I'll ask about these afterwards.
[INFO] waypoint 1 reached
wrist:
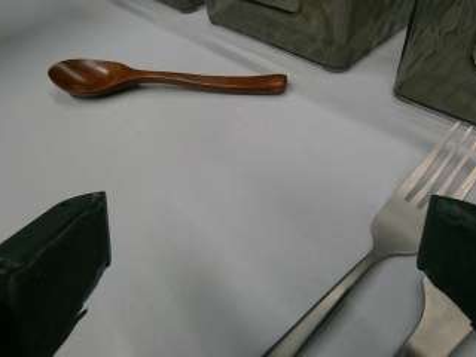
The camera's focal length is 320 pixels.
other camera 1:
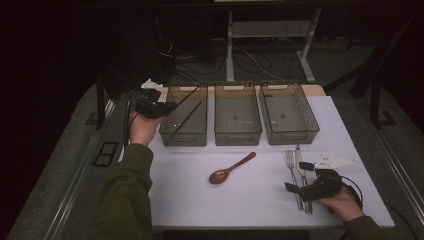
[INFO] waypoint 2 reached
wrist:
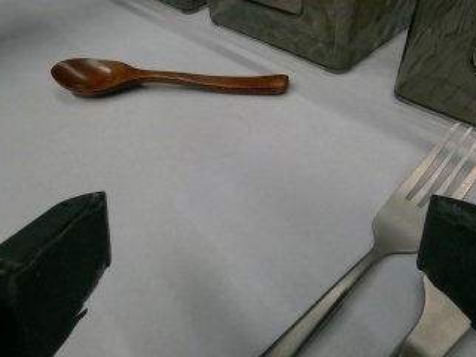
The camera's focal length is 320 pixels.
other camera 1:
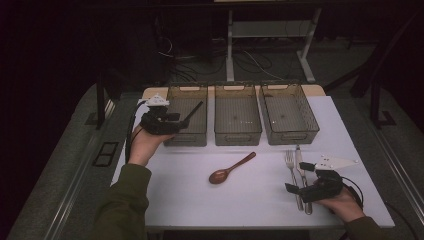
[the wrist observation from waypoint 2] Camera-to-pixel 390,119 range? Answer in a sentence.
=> The depth of pixel 390,119 is 185 mm.
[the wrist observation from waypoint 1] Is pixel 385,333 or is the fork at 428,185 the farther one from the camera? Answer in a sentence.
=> Of pixel 385,333 and the fork at 428,185, the more remote from the camera is the fork at 428,185.
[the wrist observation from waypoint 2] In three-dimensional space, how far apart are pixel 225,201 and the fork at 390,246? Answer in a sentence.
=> Going straight from pixel 225,201 to the fork at 390,246 covers 78 mm.
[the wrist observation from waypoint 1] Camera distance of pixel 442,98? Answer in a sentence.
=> The range from the camera to pixel 442,98 is 173 mm.
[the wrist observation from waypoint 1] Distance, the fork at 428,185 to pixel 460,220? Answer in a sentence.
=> The real-world distance between the fork at 428,185 and pixel 460,220 is approximately 91 mm.
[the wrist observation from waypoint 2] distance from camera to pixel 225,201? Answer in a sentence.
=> From the lens, pixel 225,201 is about 165 mm away.
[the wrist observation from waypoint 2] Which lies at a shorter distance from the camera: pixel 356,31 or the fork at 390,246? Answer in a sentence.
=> The nearer to the camera, of pixel 356,31 and the fork at 390,246, is the fork at 390,246.
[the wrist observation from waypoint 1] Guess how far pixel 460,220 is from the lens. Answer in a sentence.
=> The depth at pixel 460,220 is 71 mm.
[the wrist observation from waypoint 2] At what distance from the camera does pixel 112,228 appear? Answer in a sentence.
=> Pixel 112,228 lies at roughly 164 mm from the camera.
